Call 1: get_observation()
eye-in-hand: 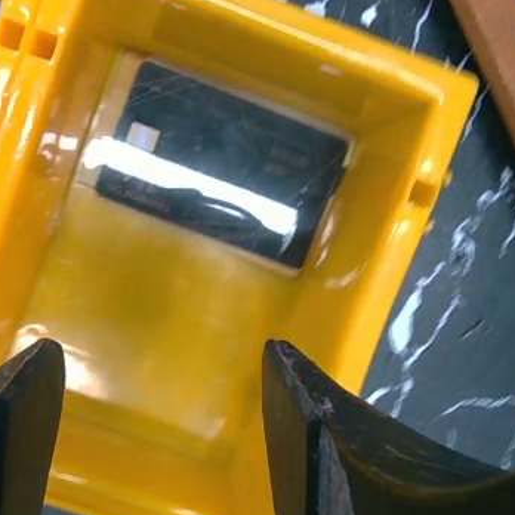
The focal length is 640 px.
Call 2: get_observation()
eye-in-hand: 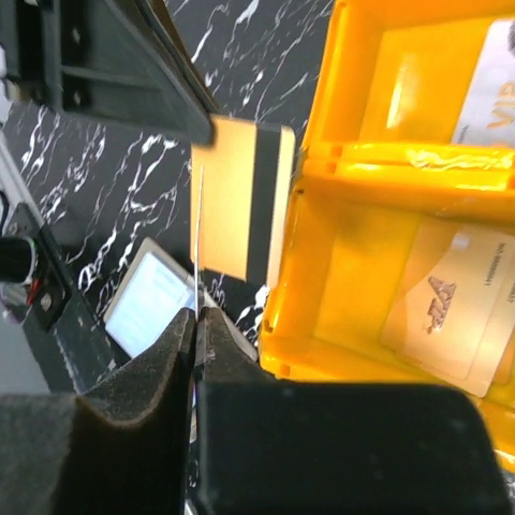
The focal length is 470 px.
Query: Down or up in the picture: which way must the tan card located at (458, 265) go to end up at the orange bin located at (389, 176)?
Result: Up
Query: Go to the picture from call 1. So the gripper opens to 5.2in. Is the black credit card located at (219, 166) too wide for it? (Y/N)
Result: N
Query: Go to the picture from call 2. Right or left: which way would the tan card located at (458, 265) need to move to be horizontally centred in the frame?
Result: Left
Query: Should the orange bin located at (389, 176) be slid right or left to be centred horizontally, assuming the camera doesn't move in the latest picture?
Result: Left
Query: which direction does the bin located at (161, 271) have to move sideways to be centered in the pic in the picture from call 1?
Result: Right
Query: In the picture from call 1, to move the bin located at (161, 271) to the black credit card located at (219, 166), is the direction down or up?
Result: Up
